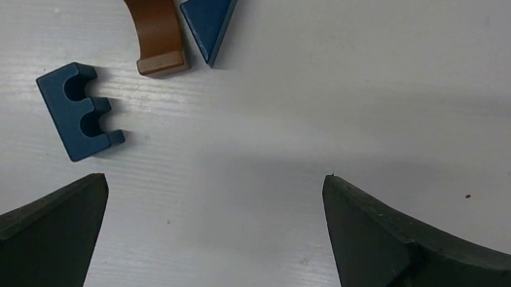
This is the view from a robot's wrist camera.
If this photo were flipped top-to-bottom, on which side of centre would the blue notched block seen at column 75, row 113 be: right or left? Format: JSON
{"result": "left"}
Name the side of the blue notched block seen at column 75, row 113 where the blue triangle is, left or right. Format: JSON
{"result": "right"}
